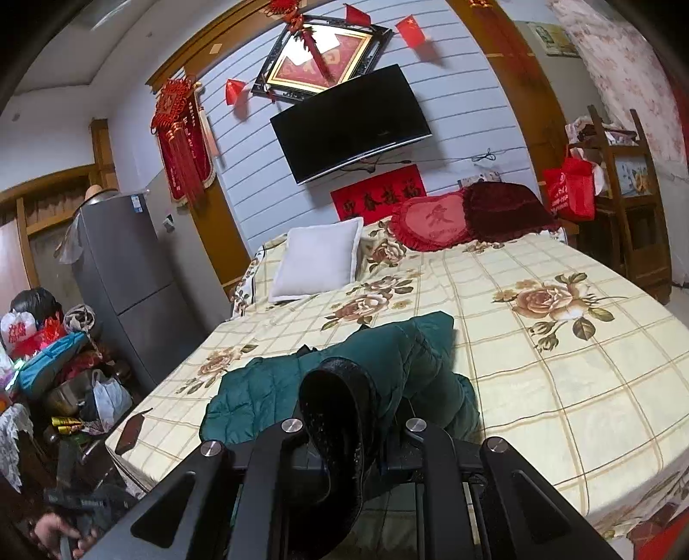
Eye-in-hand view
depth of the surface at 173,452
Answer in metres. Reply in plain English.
In this image, the depth of the surface at 173,452 is roughly 0.409 metres.
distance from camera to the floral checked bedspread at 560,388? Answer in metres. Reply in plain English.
The range from the camera to the floral checked bedspread at 560,388 is 0.250 metres.
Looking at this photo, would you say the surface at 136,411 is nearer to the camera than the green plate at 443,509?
I can't answer that: there isn't a green plate in the photo.
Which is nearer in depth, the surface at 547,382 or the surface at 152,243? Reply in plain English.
Comparing the surface at 547,382 with the surface at 152,243, the nearer to the camera is the surface at 547,382.
